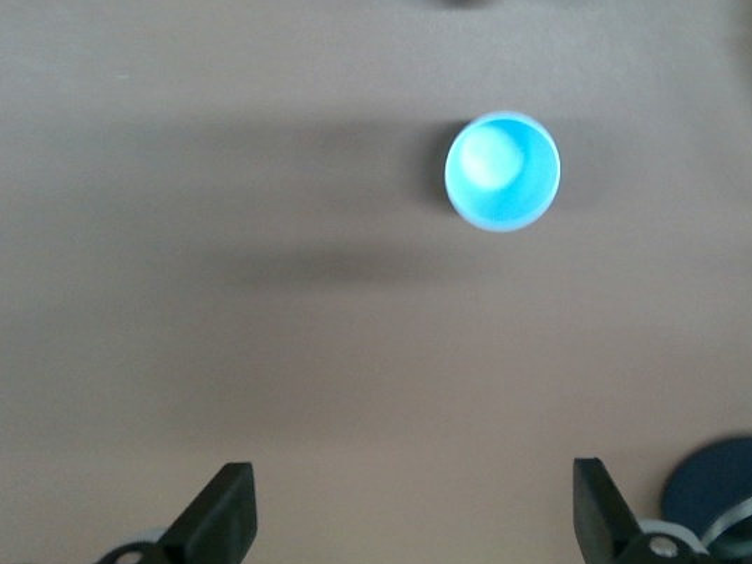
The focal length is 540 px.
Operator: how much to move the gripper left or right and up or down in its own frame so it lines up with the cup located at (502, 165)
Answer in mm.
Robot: 54 mm to the right, 111 mm up
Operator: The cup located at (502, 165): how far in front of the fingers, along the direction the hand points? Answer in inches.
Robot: around 11.3 in
